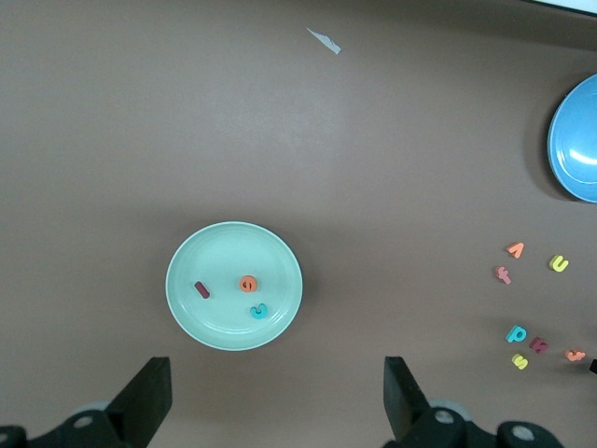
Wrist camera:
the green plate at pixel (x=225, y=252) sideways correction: left 10.4cm
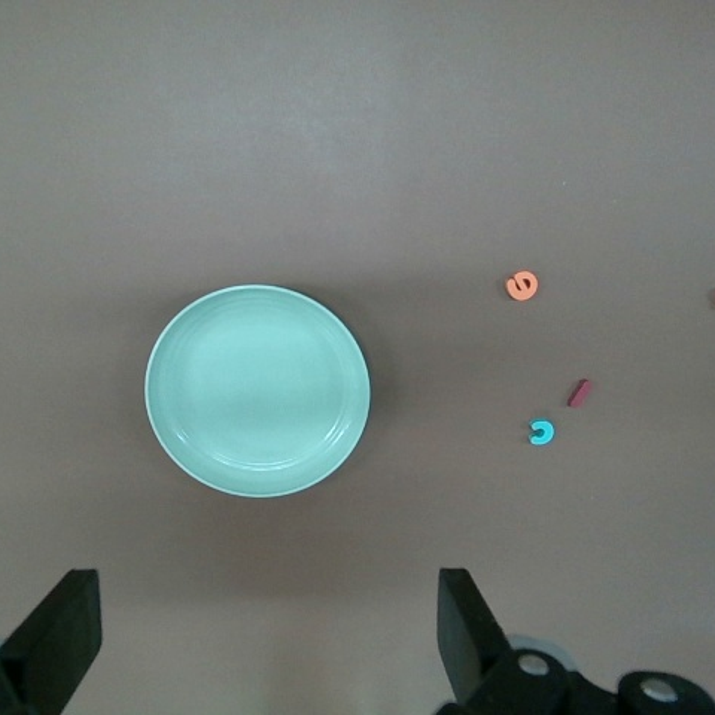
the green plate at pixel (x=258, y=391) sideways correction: left 3.5cm
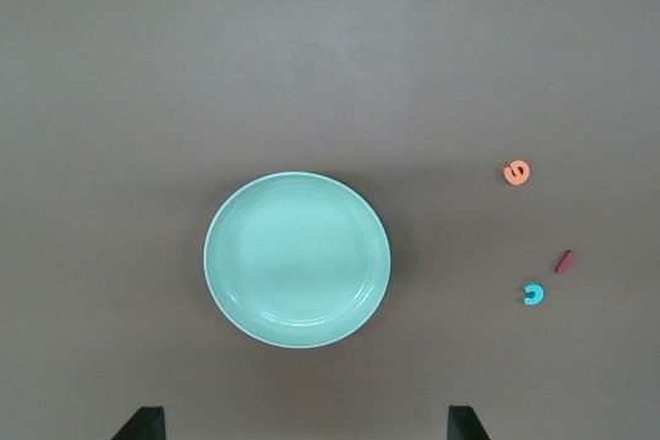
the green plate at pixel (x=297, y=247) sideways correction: left 3.5cm
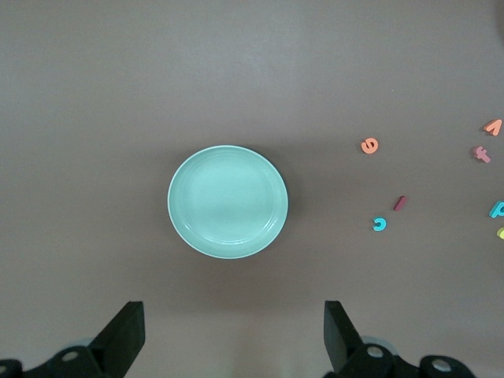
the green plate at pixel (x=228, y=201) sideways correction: left 3.4cm
